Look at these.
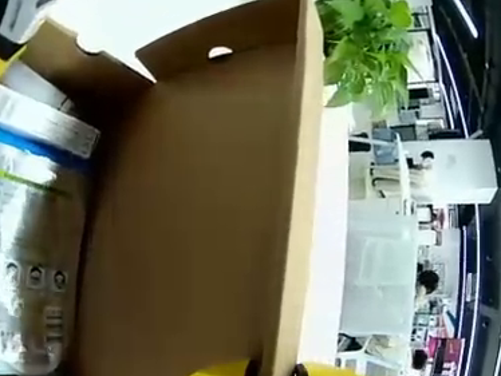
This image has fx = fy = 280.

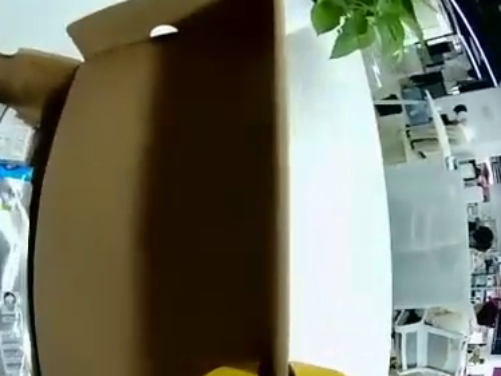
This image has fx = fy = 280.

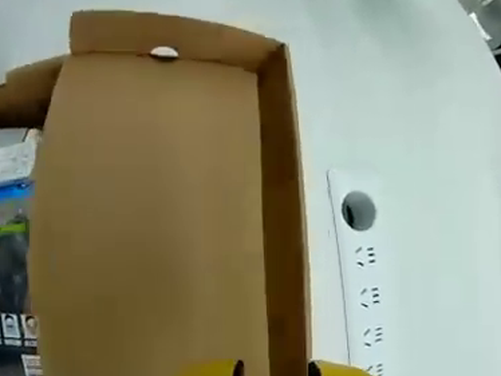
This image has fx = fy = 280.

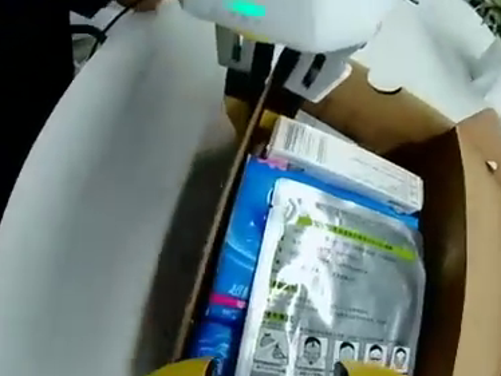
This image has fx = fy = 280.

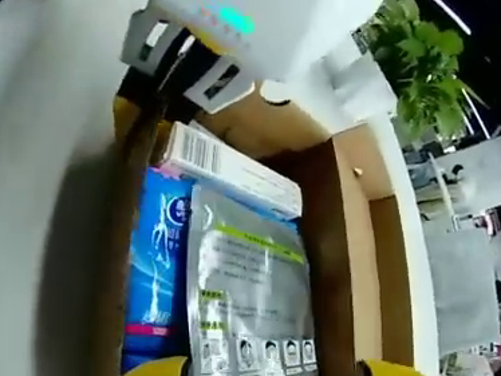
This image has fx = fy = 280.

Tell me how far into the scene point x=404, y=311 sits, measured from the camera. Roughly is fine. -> ~0.3 metres
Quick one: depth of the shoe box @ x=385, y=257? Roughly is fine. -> ~0.3 metres
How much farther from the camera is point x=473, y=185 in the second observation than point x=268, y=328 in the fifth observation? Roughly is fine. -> 3.6 metres
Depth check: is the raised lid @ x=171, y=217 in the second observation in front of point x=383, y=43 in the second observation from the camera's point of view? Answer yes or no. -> Yes
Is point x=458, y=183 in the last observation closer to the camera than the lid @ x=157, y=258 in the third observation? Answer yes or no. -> No
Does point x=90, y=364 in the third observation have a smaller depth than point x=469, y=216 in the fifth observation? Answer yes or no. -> Yes
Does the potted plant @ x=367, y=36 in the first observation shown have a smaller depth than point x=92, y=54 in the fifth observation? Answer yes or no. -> No
